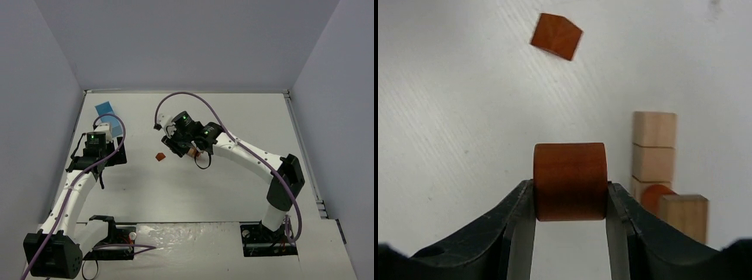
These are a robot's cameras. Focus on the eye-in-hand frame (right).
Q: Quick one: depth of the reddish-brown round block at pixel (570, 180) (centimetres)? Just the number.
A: 13.6
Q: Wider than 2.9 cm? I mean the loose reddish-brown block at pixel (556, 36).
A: yes
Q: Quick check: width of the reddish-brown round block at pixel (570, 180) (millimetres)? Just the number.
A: 30
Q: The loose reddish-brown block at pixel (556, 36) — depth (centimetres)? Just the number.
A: 28.1
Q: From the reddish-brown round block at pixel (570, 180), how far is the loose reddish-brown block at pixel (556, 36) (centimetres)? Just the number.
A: 17.7
